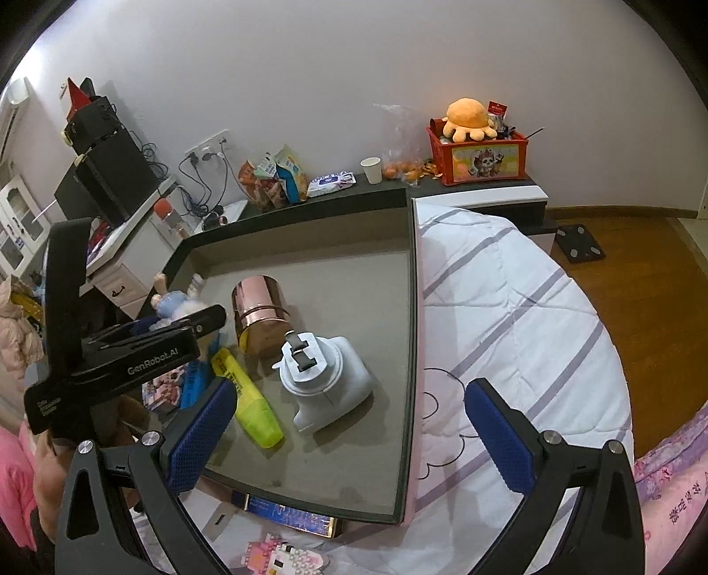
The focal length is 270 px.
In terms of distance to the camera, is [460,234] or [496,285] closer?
[496,285]

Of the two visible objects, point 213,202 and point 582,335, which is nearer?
point 582,335

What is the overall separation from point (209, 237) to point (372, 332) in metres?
0.228

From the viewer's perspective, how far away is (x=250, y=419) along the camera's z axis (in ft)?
0.554

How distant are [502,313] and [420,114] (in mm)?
973

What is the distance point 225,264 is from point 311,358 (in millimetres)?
230

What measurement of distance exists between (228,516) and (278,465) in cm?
6.4

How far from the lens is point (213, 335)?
229 mm

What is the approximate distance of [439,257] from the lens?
233mm

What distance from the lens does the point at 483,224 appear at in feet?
0.799

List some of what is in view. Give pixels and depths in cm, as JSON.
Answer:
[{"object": "blue-and-gold box", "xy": [292, 515], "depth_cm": 12.9}, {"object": "striped bedcover", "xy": [509, 318], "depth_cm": 17.9}]

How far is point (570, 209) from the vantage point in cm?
104.4

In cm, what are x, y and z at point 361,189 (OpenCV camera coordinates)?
(4.8, -42.5, 96.3)

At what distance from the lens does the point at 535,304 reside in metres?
0.177

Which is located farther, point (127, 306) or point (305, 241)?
point (127, 306)

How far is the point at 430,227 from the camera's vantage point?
0.260 meters

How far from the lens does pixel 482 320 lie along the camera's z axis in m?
0.185

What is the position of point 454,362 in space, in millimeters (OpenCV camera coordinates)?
(72, 40, 174)
